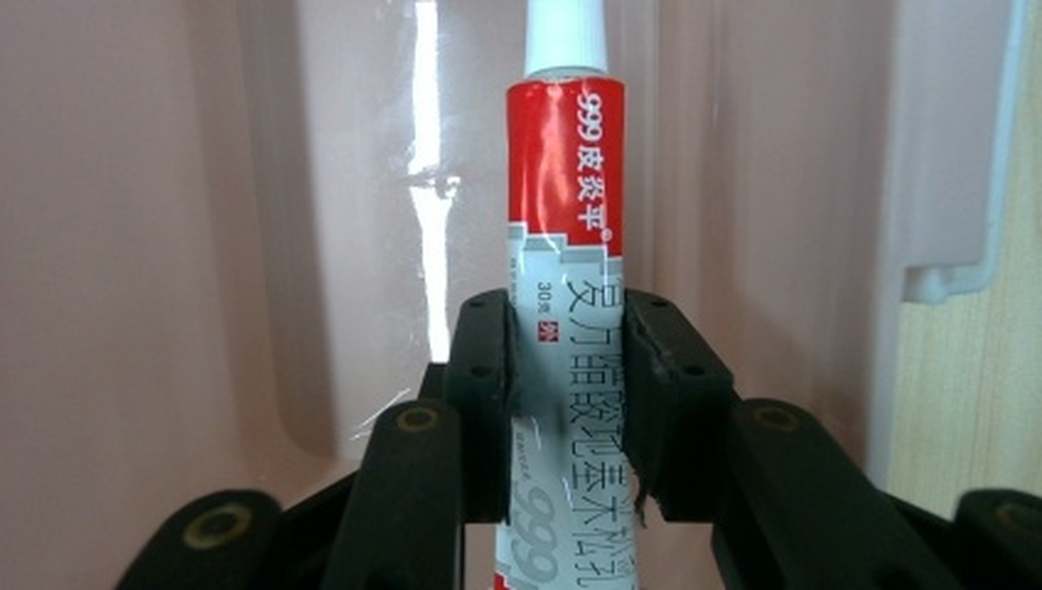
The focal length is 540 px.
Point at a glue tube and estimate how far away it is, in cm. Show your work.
Location: (566, 534)
Edge pixels: (512, 295), (622, 295)
Span in the image = 622 - 512 = 110 px
Physical span: about 2.0 cm
Distance = focal length * physical span / span in the image = 540 * 2.0 / 110 = 9.8 cm
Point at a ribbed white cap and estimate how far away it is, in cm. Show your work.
Location: (581, 43)
Edge pixels: (527, 39), (603, 39)
Span in the image = 603 - 527 = 76 px
Physical span: about 1.4 cm
Distance = focal length * physical span / span in the image = 540 * 1.4 / 76 = 9.9 cm
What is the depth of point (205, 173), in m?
0.173
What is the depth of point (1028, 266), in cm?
17.8
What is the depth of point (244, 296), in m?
0.190
